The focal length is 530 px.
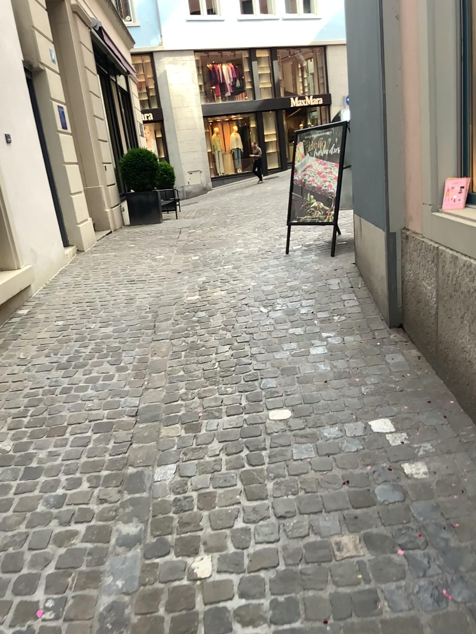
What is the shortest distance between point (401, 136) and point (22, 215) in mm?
3373

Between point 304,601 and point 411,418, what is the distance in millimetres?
1054

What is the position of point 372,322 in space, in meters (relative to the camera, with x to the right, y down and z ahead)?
(0.87, 0.08, 3.40)

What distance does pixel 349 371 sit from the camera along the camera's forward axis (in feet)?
9.42

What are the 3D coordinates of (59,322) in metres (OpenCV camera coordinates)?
(-1.38, 0.09, 4.08)

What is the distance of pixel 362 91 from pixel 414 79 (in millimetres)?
676

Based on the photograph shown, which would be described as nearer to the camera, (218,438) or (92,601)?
(92,601)

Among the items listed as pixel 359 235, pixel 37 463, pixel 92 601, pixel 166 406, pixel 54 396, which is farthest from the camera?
pixel 359 235

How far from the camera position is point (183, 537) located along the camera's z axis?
6.31 ft

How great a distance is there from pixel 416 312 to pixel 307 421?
90 cm

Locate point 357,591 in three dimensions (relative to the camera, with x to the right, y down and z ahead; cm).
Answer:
(37, 86, 161)

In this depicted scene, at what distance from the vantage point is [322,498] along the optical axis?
6.59 ft

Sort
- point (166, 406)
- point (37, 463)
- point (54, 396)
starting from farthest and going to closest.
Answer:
point (54, 396) → point (166, 406) → point (37, 463)

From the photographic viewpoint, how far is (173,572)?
5.86ft

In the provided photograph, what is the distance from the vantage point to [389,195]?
3127 mm

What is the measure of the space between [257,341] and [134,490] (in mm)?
1418

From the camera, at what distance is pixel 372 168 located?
3.40 m

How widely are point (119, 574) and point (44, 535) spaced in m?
0.38

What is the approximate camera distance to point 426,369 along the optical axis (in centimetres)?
277

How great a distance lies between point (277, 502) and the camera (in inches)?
79.4

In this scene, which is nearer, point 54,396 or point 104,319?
point 54,396

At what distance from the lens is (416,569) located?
1.66m
